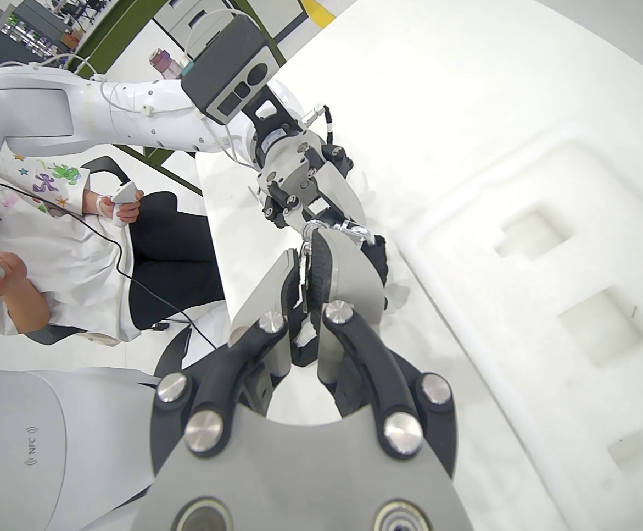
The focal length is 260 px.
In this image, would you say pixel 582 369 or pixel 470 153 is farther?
pixel 470 153

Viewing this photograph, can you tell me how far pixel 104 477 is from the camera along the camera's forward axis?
30.3 centimetres

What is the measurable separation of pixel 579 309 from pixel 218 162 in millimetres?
596

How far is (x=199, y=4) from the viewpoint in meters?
1.243

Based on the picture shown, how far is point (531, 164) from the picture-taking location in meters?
0.230

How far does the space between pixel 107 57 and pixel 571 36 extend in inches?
41.60

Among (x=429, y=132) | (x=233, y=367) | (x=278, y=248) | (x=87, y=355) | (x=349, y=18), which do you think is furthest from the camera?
(x=87, y=355)

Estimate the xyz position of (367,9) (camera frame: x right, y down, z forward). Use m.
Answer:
(0.084, -0.466, 0.428)

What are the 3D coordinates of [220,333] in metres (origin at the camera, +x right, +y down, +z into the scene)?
(-0.286, 0.190, 0.730)

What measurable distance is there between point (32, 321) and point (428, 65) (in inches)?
37.55

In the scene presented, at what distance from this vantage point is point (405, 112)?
0.346m

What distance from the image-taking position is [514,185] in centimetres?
23.6

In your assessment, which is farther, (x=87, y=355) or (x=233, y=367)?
(x=87, y=355)

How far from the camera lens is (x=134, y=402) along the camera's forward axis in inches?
15.53

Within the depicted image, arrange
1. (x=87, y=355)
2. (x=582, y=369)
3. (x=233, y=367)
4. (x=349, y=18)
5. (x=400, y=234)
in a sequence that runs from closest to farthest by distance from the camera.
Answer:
1. (x=233, y=367)
2. (x=582, y=369)
3. (x=400, y=234)
4. (x=349, y=18)
5. (x=87, y=355)

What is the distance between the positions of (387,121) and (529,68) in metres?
0.176

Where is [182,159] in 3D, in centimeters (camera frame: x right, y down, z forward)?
(-94.0, -70.3, 166.0)

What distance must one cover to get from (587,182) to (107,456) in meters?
0.602

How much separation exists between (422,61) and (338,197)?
1.043 ft

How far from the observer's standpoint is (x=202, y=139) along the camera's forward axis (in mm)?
312

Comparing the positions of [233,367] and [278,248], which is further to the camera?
[278,248]

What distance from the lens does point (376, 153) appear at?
354 mm

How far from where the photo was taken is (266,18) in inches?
58.44
